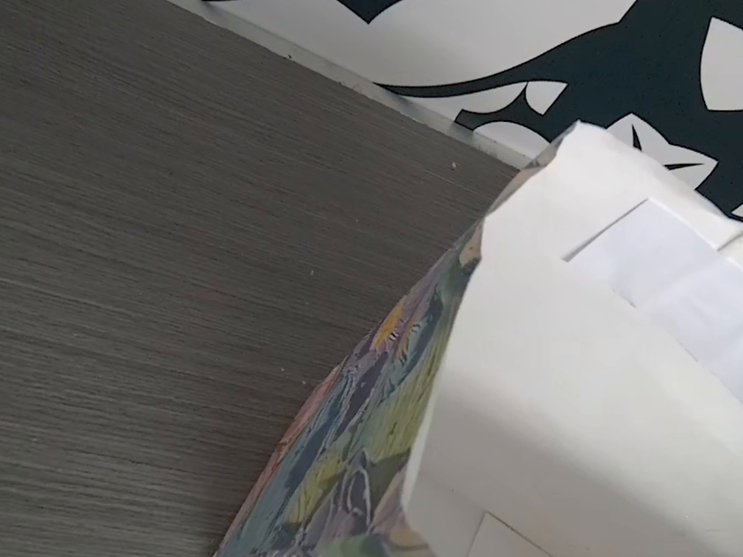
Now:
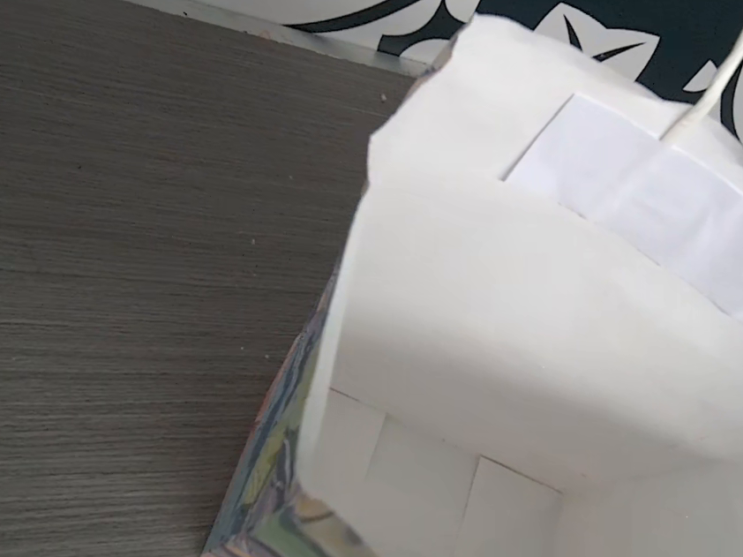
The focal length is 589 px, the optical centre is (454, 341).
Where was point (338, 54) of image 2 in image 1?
[419, 118]
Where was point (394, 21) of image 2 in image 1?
[475, 99]
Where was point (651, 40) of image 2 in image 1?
[710, 162]
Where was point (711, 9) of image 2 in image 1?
out of view
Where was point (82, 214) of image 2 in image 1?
[163, 215]
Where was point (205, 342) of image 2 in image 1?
[249, 356]
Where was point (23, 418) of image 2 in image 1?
[70, 393]
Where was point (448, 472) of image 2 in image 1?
[454, 532]
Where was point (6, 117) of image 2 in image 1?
[115, 116]
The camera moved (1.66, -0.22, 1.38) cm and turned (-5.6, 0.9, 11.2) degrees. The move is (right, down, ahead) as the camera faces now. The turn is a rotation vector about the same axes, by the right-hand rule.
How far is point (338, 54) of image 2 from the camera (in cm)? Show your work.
Same point in image 1: (419, 118)
Lens distortion: small, but non-square pixels can throw off triangulation
Depth by eye ≈ 48.1 cm
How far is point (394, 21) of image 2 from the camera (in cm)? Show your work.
Same point in image 1: (475, 99)
Lens distortion: small, but non-square pixels can throw off triangulation
Depth by eye ≈ 47.4 cm
